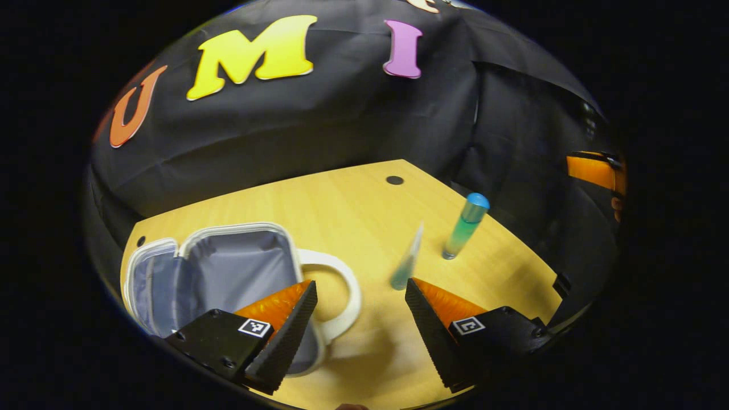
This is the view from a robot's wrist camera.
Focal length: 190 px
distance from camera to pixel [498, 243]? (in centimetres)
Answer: 33.2 cm
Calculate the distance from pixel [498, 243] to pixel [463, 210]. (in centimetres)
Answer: 21.8 cm
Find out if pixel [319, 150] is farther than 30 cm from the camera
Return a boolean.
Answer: true
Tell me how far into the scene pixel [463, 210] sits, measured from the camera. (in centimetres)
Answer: 23.4 cm
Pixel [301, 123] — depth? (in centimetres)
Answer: 41.9 cm
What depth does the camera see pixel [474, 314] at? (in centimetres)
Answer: 7.2 cm
